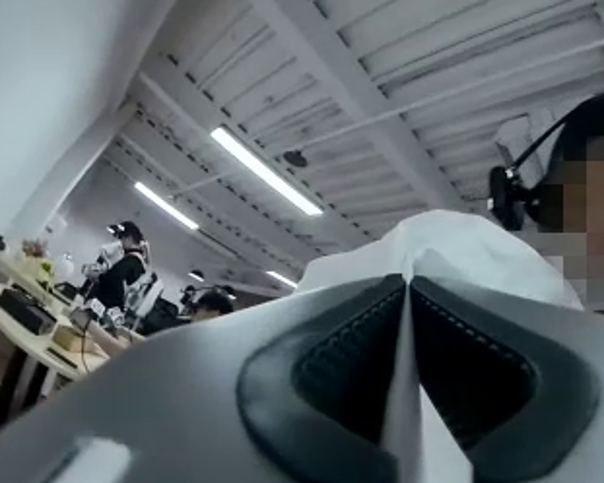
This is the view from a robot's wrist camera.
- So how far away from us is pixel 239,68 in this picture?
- 2.26 m
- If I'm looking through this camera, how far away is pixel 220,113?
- 2.92 m
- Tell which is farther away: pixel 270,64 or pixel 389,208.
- pixel 389,208
